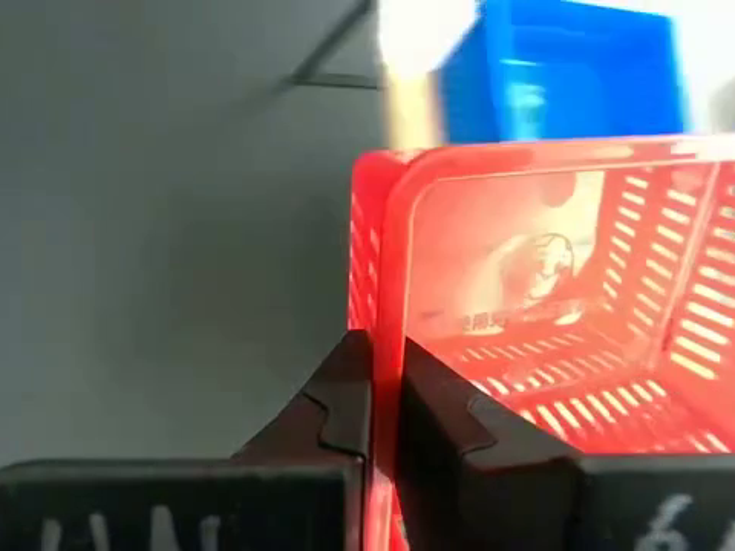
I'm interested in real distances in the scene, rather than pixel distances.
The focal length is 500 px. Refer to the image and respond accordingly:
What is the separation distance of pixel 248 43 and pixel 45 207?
0.210 metres

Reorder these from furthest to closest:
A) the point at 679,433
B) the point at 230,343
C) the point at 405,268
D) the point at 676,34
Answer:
the point at 230,343 → the point at 676,34 → the point at 679,433 → the point at 405,268

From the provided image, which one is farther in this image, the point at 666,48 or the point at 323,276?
the point at 323,276

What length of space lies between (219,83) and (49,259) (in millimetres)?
190

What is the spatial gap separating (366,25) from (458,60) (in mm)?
217

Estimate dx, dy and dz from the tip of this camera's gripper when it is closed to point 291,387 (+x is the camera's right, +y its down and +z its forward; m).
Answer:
(-0.068, 0.076, 0.309)

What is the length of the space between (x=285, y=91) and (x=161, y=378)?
0.260m

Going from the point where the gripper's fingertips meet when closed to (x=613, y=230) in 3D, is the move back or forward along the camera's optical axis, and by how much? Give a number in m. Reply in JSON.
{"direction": "forward", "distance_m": 0.074}

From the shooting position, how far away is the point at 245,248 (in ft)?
1.335

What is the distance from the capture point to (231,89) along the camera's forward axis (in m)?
0.409

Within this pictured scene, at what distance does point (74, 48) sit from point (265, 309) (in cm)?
24.3

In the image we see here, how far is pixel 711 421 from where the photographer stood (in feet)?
0.590

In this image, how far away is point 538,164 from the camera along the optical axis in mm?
82

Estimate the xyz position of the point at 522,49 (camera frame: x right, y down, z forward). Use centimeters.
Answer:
(9.8, -14.3, 32.3)

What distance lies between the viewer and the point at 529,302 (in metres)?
0.187

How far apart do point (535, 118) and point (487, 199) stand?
20.5cm

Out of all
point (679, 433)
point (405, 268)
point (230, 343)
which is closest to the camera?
point (405, 268)

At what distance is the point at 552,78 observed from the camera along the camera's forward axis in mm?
345

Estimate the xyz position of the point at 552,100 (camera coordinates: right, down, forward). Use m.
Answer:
(0.124, -0.118, 0.345)

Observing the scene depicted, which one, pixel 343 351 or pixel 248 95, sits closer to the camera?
pixel 343 351

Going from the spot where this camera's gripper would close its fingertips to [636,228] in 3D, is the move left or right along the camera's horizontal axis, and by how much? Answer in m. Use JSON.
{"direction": "right", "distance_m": 0.091}

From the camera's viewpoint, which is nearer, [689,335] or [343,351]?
[343,351]

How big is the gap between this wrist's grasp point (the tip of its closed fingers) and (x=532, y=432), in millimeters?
46

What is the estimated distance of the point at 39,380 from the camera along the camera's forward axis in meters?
0.333

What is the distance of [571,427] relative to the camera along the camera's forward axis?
169 mm

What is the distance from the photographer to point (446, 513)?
0.065 m

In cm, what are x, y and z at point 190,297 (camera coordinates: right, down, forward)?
(-13.8, 1.7, 38.4)
